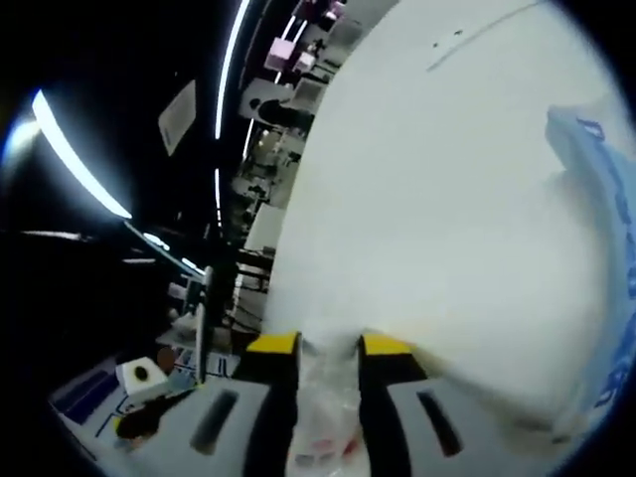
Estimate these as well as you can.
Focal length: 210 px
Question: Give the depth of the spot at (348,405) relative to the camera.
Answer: Estimated at 117 mm.

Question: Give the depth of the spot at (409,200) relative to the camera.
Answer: Estimated at 131 mm.

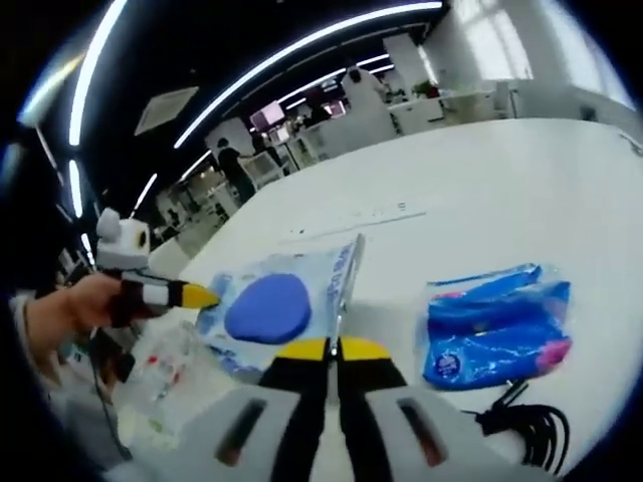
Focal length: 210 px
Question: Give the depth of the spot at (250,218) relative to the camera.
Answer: Estimated at 690 mm.

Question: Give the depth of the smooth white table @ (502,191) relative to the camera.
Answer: Estimated at 249 mm.

